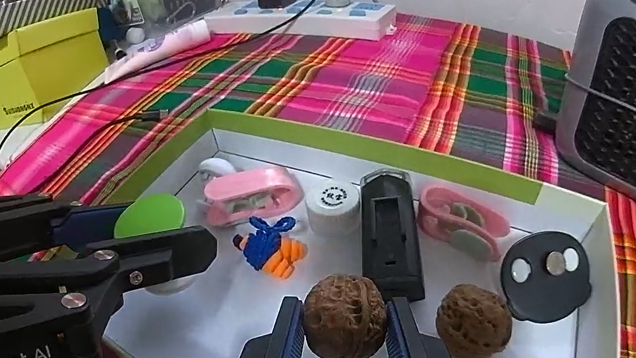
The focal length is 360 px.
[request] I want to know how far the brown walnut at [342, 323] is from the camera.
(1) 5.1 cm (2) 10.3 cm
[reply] 2
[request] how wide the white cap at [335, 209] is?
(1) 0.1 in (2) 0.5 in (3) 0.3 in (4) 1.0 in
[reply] 4
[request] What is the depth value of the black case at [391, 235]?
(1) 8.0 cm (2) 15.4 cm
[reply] 2
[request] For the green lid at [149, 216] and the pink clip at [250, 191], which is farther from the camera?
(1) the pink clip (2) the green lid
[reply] 1
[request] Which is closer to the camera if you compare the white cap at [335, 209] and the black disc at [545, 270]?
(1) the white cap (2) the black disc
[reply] 2
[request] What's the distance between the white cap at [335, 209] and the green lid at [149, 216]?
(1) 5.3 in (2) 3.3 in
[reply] 2
